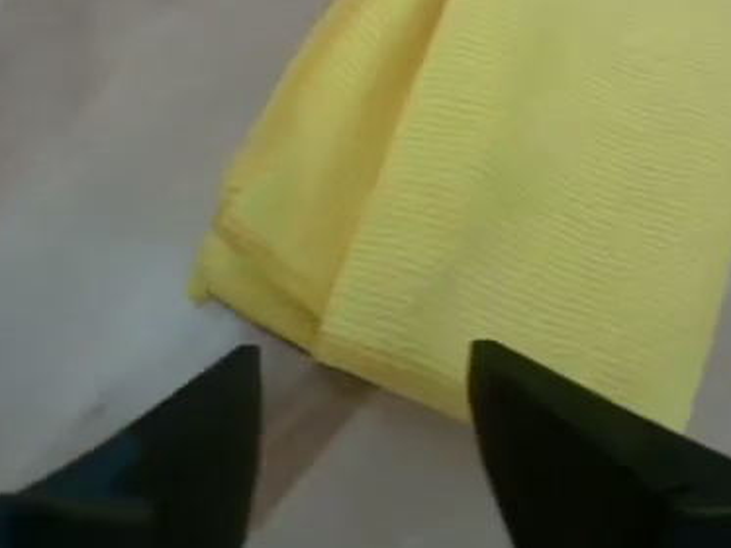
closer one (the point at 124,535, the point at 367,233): The point at 124,535.
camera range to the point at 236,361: 9.5 cm.
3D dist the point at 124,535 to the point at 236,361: 4.9 cm.
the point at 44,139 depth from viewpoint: 13.7 cm.
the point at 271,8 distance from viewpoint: 15.4 cm.
